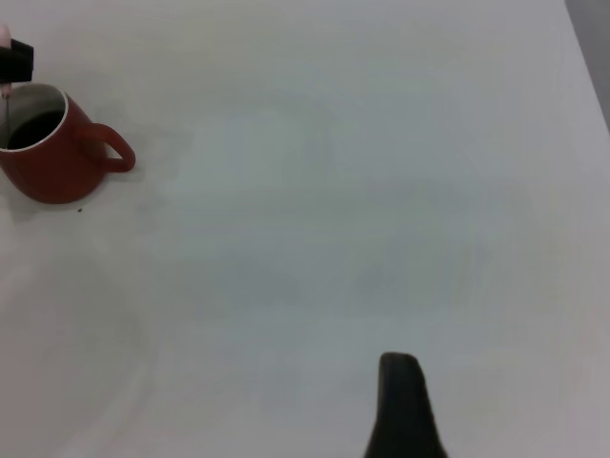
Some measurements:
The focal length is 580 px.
**Question:** the depth at the cup located at (52, 157)?
**Answer:** 532 millimeters

**Question:** Give me the range from the camera to pixel (334, 328).
**Answer:** 506 millimeters

**Question:** Need to know the nearer one: pixel (197, 338) or pixel (152, 80).
**Answer:** Pixel (197, 338)

**Question:** Pixel (244, 228) — depth?
**Answer:** 562 millimeters

**Question:** how far past pixel (118, 292) is pixel (141, 50), depth-wise
**Answer:** 160 millimeters

**Question:** Guess how far pixel (21, 410) is from the lens.
**Answer:** 484 millimeters

**Question:** What is the direct line distance between the cup located at (52, 157) and pixel (118, 292)?
**Answer:** 136 millimeters

